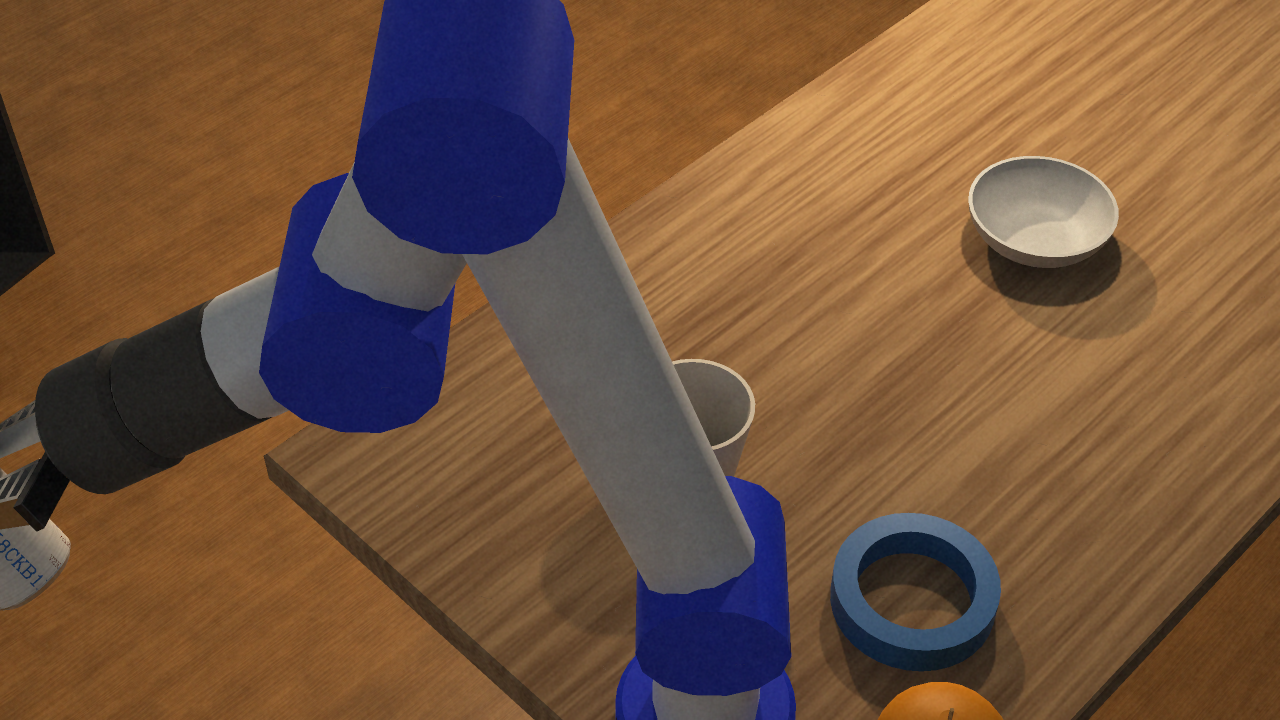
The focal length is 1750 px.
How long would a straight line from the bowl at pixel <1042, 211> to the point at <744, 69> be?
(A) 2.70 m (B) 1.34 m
B
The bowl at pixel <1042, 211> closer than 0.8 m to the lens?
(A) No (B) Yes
A
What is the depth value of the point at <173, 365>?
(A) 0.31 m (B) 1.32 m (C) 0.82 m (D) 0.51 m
C
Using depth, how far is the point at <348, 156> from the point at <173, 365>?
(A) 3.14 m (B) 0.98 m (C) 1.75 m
C
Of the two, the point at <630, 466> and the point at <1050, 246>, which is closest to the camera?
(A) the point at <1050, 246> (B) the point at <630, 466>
B
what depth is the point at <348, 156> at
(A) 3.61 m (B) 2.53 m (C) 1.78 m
B
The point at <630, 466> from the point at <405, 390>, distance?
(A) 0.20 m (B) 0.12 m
B
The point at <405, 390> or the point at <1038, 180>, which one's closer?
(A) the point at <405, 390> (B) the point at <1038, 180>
A
